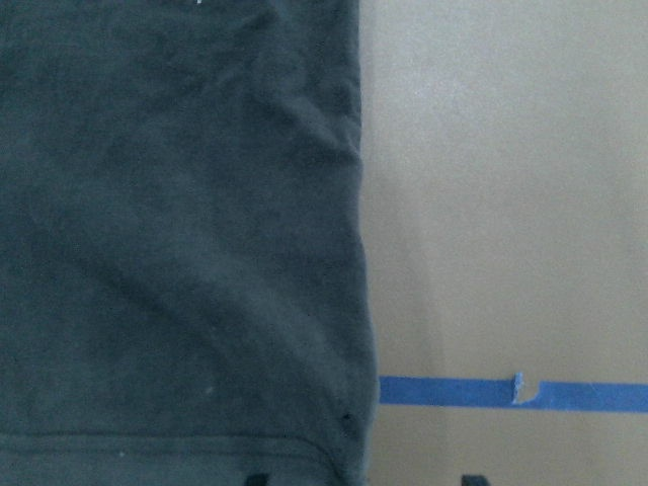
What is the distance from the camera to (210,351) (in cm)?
17.4

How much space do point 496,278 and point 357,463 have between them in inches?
3.31

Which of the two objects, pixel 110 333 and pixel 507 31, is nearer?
pixel 110 333

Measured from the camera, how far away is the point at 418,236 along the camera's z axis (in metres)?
0.185

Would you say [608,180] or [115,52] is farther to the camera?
[115,52]

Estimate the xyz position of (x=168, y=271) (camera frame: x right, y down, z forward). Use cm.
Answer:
(-6.0, 1.2, 18.0)

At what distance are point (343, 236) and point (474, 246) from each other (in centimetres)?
5.2

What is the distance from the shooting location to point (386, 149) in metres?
0.194

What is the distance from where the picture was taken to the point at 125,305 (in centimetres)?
18.1

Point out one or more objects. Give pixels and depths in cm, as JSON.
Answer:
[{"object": "T-shirt", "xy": [172, 222], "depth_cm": 18.6}]

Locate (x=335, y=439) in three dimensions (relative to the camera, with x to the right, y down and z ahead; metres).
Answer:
(0.003, 0.067, 0.157)

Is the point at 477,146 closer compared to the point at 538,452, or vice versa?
the point at 538,452

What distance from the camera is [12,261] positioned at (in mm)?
188

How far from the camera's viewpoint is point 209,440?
0.552ft

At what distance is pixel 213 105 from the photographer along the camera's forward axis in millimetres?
200

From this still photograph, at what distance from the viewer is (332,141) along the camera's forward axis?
0.612ft

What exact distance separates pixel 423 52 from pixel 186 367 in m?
0.163

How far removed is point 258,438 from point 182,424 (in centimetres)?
2.9
